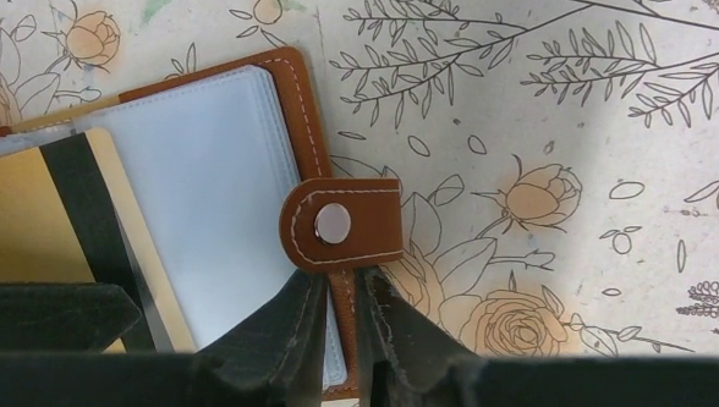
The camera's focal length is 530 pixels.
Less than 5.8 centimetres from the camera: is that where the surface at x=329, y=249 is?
no

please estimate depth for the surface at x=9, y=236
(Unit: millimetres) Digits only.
160

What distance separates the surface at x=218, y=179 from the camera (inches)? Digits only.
5.8

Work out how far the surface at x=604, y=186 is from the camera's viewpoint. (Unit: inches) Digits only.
5.5

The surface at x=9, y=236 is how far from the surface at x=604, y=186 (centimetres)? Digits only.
17.5

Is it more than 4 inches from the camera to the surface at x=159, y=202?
yes

